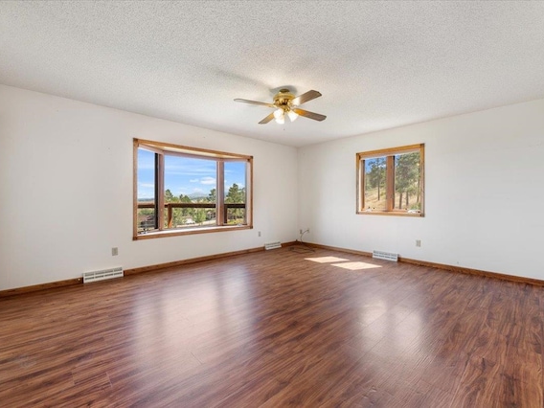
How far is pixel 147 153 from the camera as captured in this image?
463 cm

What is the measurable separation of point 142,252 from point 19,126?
7.40ft

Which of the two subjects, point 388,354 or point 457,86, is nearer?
point 388,354

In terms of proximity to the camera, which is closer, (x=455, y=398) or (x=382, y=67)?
(x=455, y=398)

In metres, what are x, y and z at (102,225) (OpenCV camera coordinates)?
(-2.51, 0.32, 3.94)

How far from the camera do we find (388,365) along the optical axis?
5.87 ft

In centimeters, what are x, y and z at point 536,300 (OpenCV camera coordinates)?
(310, 112, 292)

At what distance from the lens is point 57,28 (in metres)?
2.18

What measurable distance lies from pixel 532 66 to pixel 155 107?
4647mm

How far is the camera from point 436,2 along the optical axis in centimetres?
178

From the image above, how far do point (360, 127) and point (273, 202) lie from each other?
8.40 ft

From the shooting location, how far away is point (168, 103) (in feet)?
12.4

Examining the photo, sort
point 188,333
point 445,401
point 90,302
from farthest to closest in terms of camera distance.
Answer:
point 90,302, point 188,333, point 445,401

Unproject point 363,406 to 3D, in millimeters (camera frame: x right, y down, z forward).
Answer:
(516, 1138, 1437)

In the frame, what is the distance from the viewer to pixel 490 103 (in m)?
3.64

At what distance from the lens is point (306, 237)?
6628 millimetres

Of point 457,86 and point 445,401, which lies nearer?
point 445,401

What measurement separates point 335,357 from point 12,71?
4301 mm

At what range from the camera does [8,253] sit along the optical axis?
3283 millimetres

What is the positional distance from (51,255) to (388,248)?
5.44m

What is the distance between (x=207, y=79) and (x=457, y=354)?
3.51 metres

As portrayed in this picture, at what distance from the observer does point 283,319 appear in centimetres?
251

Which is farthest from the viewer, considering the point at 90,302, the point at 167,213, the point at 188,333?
the point at 167,213
